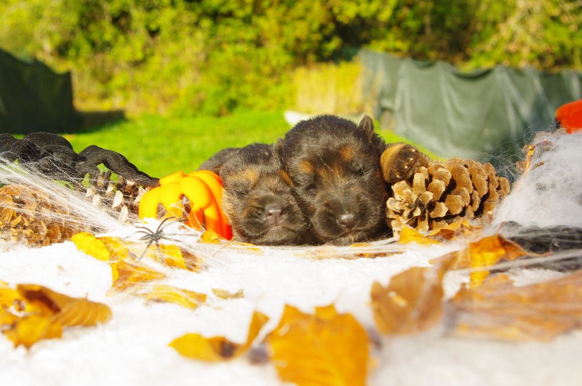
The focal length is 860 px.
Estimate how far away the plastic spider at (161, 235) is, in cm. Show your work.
Edges: (140, 240), (180, 240)
Real size ≈ 2.2 cm
Size in the image = 180 - 140 = 40 px
Distance from the camera = focal length · real size / size in the image = 860 · 2.2 / 40 = 47.3 cm
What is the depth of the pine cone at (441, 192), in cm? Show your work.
Edges: (386, 213), (509, 181)
Real size ≈ 8.0 cm
Size in the image = √((509 - 386)² + (213 - 181)²) = 127 px
Distance from the camera = focal length · real size / size in the image = 860 · 8.0 / 127 = 54.2 cm
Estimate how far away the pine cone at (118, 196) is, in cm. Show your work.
Edges: (82, 187), (138, 208)
Real size ≈ 3.8 cm
Size in the image = √((138 - 82)² + (208 - 187)²) = 60 px
Distance from the camera = focal length · real size / size in the image = 860 · 3.8 / 60 = 54.5 cm
